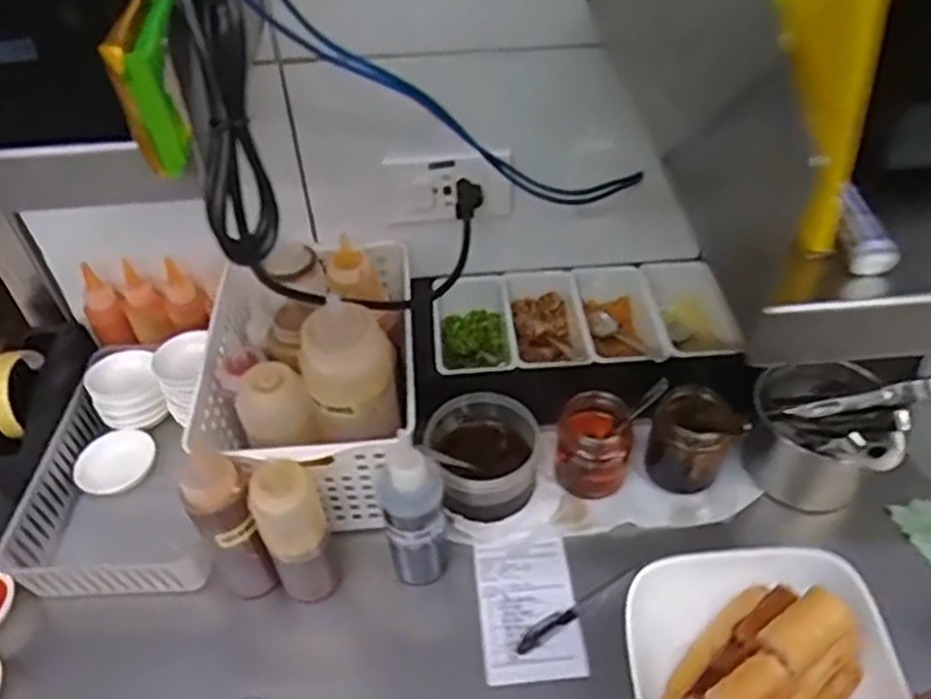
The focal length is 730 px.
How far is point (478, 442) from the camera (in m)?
0.625
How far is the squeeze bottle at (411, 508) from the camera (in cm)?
58.7
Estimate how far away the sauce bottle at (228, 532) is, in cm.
57.3
